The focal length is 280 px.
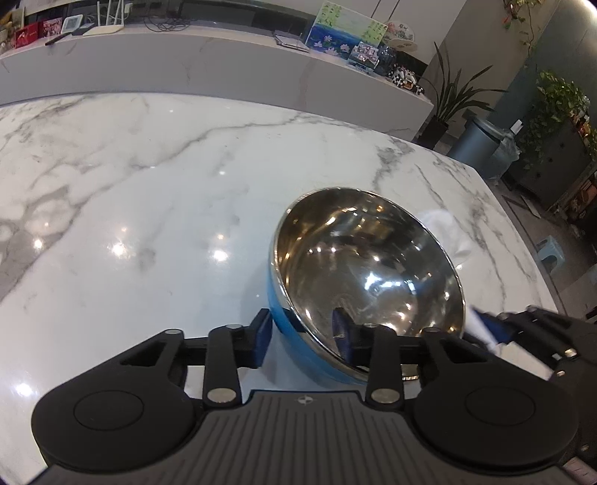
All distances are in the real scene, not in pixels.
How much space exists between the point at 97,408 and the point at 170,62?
1.29 meters

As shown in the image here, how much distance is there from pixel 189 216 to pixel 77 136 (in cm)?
18.4

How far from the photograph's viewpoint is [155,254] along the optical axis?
0.17m

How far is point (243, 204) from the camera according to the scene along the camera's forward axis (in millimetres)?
230

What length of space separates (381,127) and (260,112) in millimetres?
1220

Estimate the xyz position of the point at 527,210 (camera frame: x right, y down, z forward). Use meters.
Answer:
(1.987, -0.342, 1.875)

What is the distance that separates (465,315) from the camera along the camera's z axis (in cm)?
14.1

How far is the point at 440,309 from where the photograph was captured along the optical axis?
0.505 ft

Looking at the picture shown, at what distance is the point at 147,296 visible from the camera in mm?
156

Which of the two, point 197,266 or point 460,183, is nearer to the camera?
point 197,266

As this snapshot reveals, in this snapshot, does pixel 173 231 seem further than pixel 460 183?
No

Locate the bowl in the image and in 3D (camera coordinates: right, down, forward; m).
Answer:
(368, 269), at (0.042, 0.013, 0.179)

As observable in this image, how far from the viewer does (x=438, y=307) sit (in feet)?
0.51

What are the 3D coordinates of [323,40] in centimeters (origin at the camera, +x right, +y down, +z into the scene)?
(9.9, -104.1, 110.2)

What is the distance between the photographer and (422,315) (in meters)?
0.16

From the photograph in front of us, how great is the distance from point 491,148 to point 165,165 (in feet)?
5.83

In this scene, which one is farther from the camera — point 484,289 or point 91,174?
point 484,289

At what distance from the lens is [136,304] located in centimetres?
15.0

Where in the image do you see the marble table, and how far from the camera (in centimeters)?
[131, 194], 19.5 centimeters
